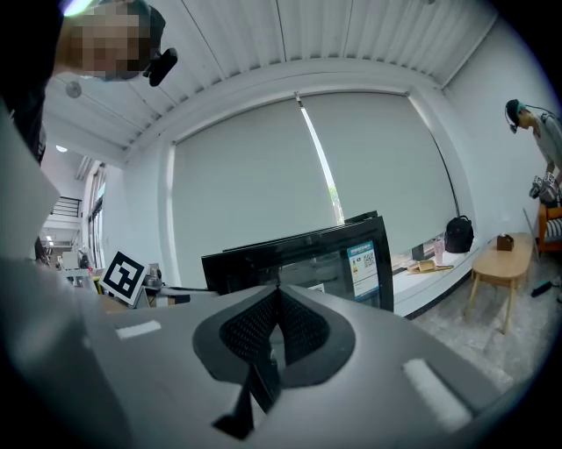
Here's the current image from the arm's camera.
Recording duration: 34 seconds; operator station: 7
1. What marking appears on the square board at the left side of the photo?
The board bears a black-and-white square marker pattern resembling a fiducial tag.
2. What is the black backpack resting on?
The white ledge by the window
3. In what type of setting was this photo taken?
An indoor room with white walls
4. Report the point-to-point distance between the label @ (364, 264) and point (282, 307). (Unit: meters)
0.236 meters
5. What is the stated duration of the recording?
The stated duration of the recording is 34 seconds.
6. Measured from the camera, is point (244, 105) farther than point (282, 307)? Answer yes or no.
yes
7. Along the viewing direction, how far away is the label @ (364, 264), in meters?
0.248 meters
8. What's the depth to point (282, 223), in meters?
1.133 meters
